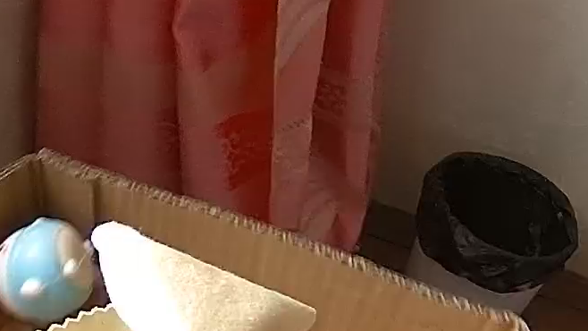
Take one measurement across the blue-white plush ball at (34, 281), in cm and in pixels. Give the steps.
Real size ≈ 4.9 cm
Opposite edges: (6, 310), (81, 235)
Size in pixels = √((81 − 6)² + (310 − 235)²) = 106 px
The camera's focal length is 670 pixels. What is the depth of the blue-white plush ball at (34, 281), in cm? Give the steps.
Distance from the camera = focal length × real size ÷ size in pixels = 670 × 4.9 ÷ 106 = 31.0 cm
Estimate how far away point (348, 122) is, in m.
0.833
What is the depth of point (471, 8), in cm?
91.4
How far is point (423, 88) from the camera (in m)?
1.014
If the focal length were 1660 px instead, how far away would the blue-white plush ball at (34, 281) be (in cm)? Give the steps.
Distance from the camera = focal length × real size ÷ size in pixels = 1660 × 4.9 ÷ 106 = 76.7 cm
